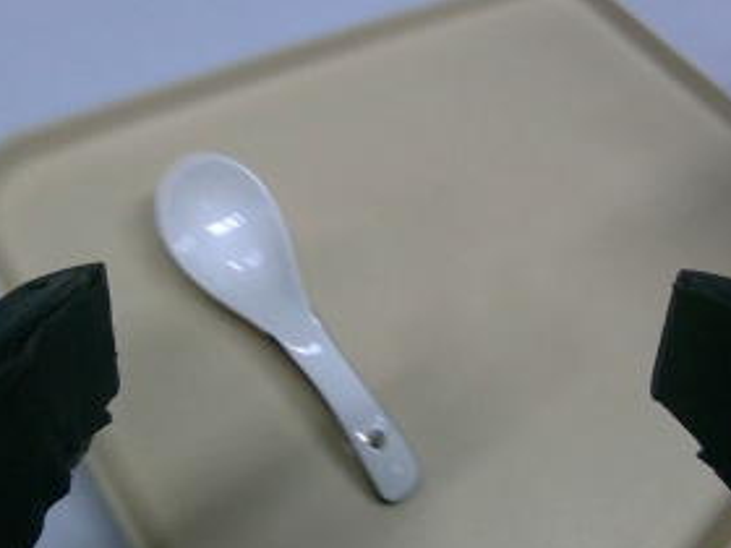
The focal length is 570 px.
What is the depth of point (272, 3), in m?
0.301
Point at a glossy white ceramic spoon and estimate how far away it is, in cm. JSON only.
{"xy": [217, 215], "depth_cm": 20.5}
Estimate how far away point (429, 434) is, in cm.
19.9
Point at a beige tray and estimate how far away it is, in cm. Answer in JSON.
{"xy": [505, 163], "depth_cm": 27.6}
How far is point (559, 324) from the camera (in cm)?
23.5
